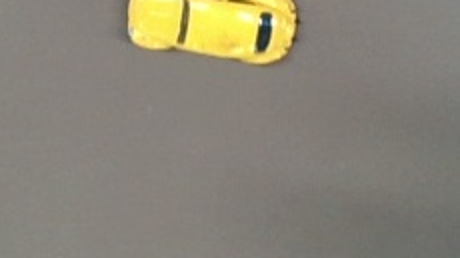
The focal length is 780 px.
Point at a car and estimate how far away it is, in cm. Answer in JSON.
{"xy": [213, 19], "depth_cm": 46.9}
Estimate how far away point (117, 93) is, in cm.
52.0
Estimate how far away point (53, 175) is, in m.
0.54
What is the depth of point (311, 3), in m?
0.50
